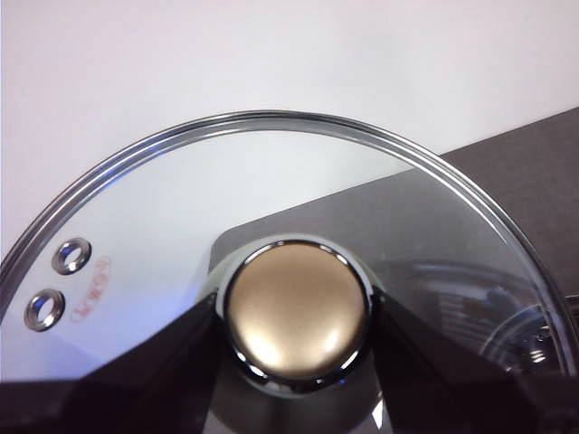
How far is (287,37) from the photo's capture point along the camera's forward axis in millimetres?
690

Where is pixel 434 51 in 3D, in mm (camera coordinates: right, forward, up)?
(229, 685, 275)

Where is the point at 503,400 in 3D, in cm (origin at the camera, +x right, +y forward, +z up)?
(3.0, 6.0, -2.7)

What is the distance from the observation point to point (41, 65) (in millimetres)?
724

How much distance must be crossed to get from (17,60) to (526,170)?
0.912m

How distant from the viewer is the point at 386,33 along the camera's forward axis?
2.189 feet

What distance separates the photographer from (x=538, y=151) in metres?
0.737

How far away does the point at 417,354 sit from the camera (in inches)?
3.50

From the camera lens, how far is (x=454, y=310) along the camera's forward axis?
19.7 cm

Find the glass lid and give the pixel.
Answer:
[272,181]

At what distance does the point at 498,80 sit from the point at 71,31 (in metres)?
0.743

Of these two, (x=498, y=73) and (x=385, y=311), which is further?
(x=498, y=73)

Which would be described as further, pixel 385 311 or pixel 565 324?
pixel 565 324

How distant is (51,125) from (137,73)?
18.7 centimetres

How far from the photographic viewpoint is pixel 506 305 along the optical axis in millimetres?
186

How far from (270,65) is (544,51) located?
455 mm

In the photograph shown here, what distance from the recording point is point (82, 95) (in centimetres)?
74.5

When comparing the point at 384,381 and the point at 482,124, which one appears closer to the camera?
the point at 384,381
